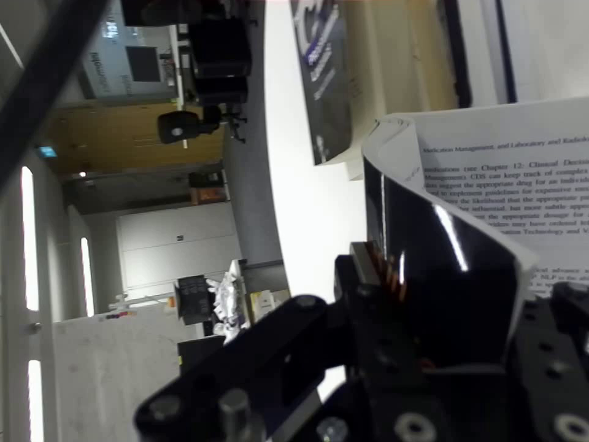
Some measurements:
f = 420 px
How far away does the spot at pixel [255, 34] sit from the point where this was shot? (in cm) 434 centimetres
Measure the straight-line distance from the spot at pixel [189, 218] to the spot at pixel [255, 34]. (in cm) 345 centimetres
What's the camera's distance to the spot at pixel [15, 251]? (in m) 4.39 metres
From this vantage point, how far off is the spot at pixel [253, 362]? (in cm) 10 centimetres
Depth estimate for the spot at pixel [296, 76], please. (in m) 0.74 metres
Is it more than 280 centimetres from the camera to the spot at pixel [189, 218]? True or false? True
